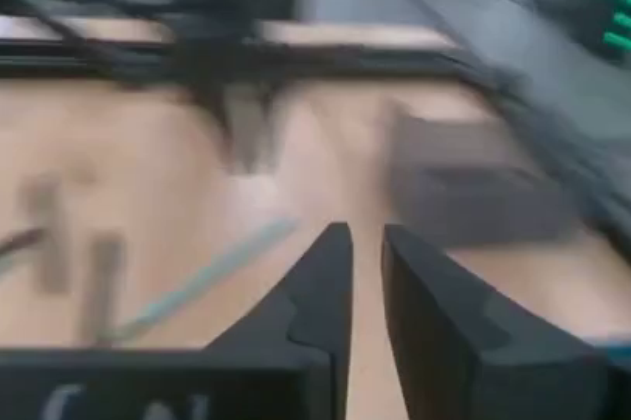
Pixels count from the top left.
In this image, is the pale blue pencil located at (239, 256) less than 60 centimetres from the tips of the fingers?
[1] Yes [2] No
[1] Yes
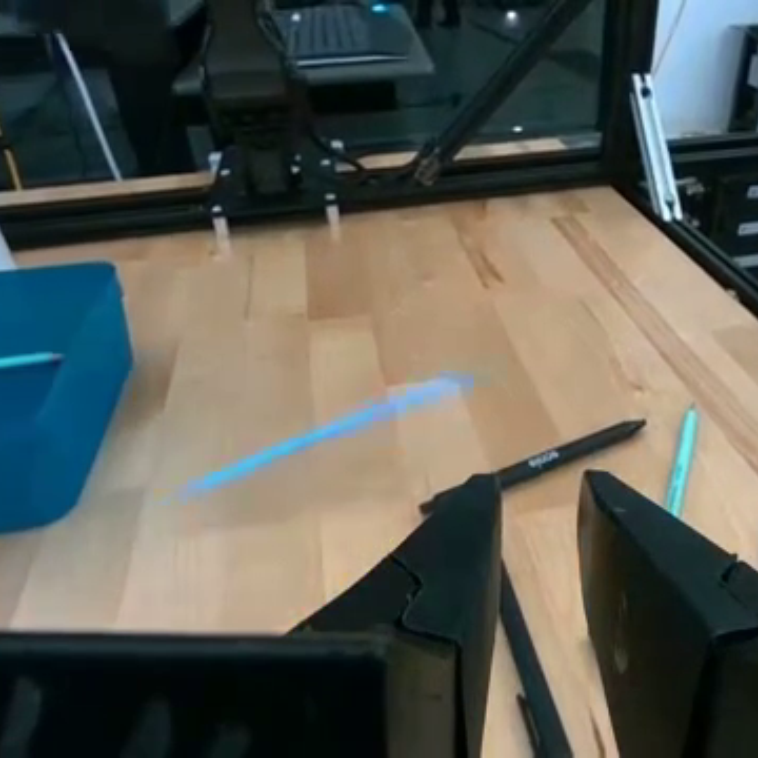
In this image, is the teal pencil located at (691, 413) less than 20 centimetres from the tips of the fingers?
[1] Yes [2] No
[2] No
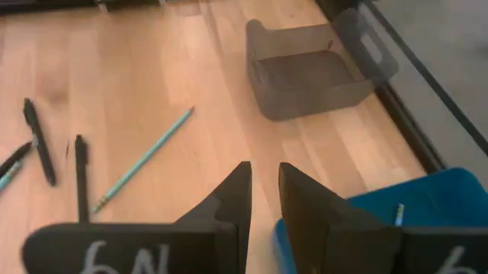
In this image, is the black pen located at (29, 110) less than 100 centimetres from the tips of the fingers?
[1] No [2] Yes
[2] Yes
